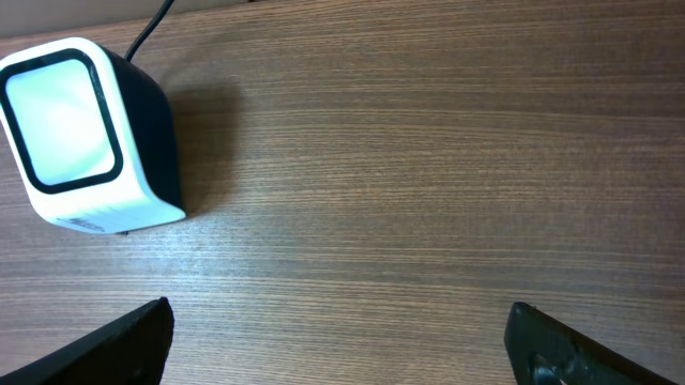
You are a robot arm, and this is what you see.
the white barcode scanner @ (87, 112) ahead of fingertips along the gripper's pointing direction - 14.8 cm
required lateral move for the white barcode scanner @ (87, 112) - left
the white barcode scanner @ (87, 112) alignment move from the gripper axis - left by 16.2 cm / up by 2.6 cm
